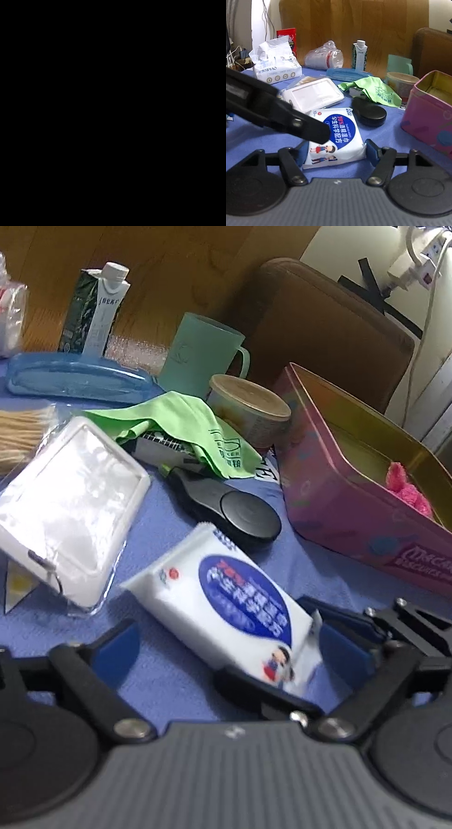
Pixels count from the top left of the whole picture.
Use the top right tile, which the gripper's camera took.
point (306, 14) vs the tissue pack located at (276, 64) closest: tissue pack located at (276, 64)
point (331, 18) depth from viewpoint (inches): 18.2
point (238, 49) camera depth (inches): 23.0
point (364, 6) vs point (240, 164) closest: point (240, 164)
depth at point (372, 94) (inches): 9.5
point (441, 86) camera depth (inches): 12.8
